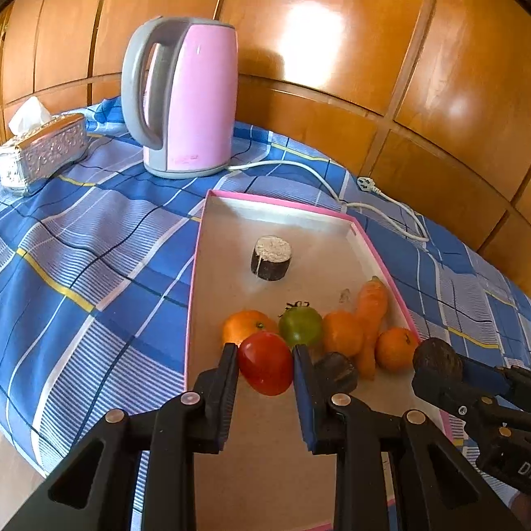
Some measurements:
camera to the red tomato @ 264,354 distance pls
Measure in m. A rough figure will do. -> It's 0.11 metres away.
